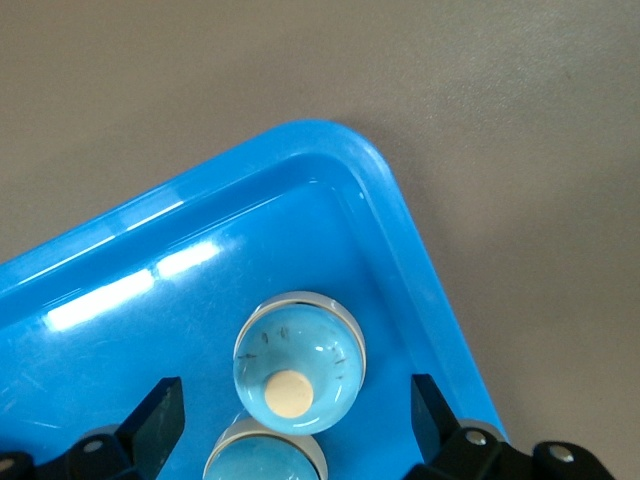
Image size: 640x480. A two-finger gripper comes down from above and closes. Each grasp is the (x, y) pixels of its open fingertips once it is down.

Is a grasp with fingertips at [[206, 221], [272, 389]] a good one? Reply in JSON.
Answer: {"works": false, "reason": "finger_hits_object"}

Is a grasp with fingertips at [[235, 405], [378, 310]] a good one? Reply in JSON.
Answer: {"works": true}

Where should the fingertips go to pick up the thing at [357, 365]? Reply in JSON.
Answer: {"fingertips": [[216, 324], [382, 379]]}

